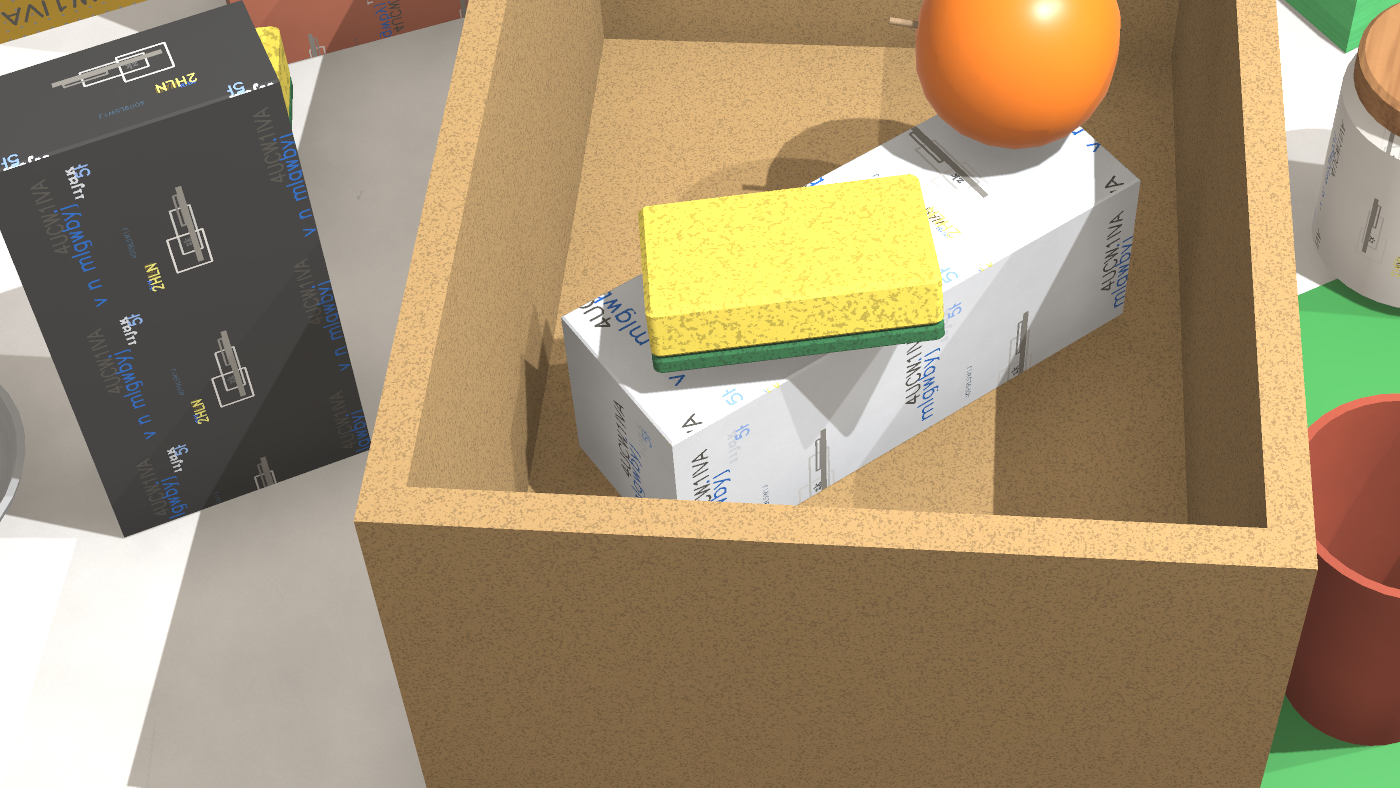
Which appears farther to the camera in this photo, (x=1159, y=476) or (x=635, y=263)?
(x=635, y=263)

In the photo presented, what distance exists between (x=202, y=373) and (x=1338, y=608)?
1.254 feet

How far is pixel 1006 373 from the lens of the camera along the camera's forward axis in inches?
35.46

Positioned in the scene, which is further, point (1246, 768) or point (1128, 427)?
point (1128, 427)

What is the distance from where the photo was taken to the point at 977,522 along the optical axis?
26.13 inches

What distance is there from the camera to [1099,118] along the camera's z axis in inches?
38.85

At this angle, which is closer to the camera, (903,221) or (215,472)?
(903,221)

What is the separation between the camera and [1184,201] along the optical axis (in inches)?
36.43

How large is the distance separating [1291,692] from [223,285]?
0.38m

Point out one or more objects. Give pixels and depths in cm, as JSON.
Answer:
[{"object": "sponge", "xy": [789, 273], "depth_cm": 79.6}]

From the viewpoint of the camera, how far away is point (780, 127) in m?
0.99

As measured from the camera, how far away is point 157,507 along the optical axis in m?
0.88

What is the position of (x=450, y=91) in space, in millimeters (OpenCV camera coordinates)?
(-79, -96, 776)

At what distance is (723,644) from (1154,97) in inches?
15.27

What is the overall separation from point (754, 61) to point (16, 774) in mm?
413

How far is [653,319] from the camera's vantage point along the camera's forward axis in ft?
2.59

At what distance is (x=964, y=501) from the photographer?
87.3cm

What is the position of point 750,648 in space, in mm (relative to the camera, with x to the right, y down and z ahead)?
(15, 73, 706)
